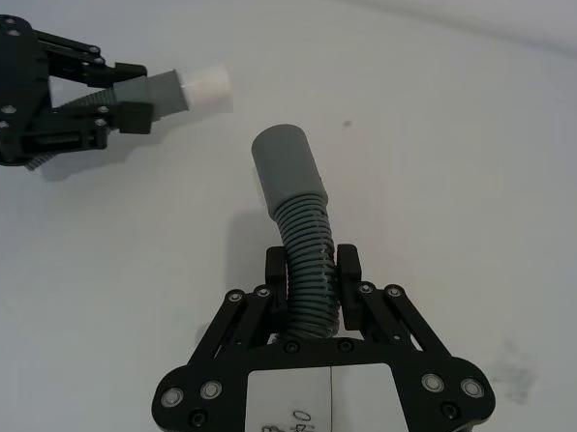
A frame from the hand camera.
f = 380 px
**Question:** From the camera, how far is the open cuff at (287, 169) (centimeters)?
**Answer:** 17.9 cm

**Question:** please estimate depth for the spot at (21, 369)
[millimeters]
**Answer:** 176 mm

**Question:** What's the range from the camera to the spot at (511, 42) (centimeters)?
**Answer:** 26.3 cm

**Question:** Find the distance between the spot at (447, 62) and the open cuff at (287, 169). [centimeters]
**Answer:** 15.7 cm

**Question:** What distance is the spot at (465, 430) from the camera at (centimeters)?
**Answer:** 9.8 cm

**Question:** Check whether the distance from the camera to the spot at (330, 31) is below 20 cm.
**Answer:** no

